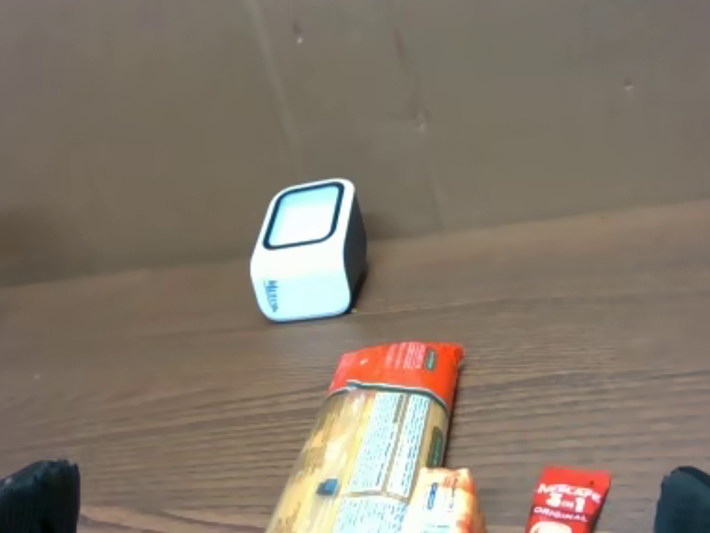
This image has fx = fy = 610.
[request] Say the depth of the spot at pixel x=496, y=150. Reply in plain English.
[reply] I'd say 59.2 centimeters.
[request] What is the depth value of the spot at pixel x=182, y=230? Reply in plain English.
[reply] Somewhere near 76.6 centimeters.
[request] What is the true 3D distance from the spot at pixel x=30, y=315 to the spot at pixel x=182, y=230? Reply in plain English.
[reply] 21.3 centimeters
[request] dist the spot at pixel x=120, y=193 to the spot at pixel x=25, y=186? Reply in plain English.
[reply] ~15.4 centimeters
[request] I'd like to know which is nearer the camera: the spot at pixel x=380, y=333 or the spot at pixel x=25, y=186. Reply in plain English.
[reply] Pretty sure it's the spot at pixel x=380, y=333.
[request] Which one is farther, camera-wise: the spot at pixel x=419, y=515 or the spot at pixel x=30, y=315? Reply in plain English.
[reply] The spot at pixel x=30, y=315 is deeper.
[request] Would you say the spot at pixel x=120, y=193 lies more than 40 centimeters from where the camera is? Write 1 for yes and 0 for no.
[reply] 1
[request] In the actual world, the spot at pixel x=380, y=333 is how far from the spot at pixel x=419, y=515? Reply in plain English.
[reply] Estimated: 24.5 centimeters.
